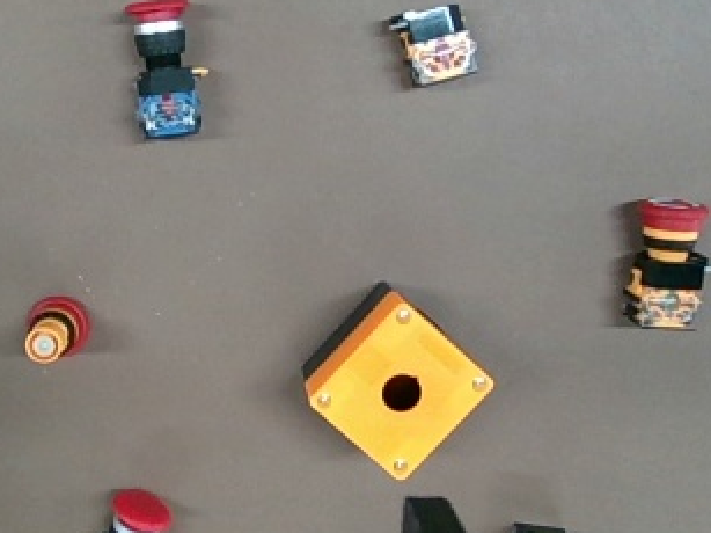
**Work out how far the spot at column 96, row 476 is from the camera's viewpoint.
(A) 121 cm (B) 26 cm (C) 12 cm (D) 56 cm**
(D)

**How much distance lies between the spot at column 165, row 209 and the spot at column 281, row 334, point to point?
(A) 5 cm (B) 11 cm (C) 3 cm**
(B)

**Estimate the real-world distance between the spot at column 96, row 476 and the spot at column 705, row 86.
(A) 21 cm (B) 65 cm (C) 44 cm (D) 30 cm**
(C)

**What distance separates the spot at column 506, row 367 from the camera?
(A) 58 cm (B) 30 cm**
(A)

**How much distance separates the camera from the spot at column 165, row 209?
(A) 54 cm (B) 6 cm (C) 26 cm (D) 12 cm**
(A)

**Estimate depth: the spot at column 705, row 86.
(A) 27 cm (B) 57 cm (C) 12 cm (D) 6 cm**
(B)

